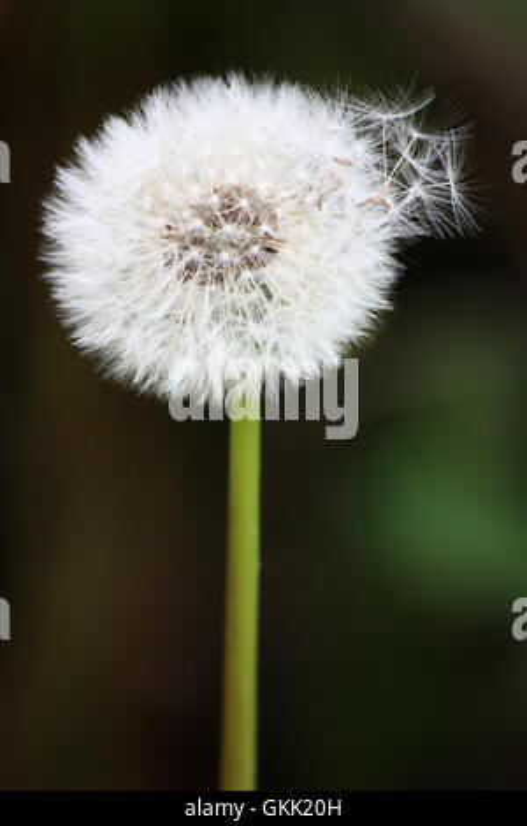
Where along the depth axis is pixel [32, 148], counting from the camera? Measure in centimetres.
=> 25.2 centimetres
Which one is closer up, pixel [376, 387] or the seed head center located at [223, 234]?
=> The seed head center located at [223, 234]
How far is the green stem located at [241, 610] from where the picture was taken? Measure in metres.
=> 0.175 metres
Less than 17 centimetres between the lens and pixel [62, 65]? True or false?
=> False
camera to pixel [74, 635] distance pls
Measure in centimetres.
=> 24.4 centimetres
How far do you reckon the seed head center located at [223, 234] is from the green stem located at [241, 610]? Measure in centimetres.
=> 4.8 centimetres
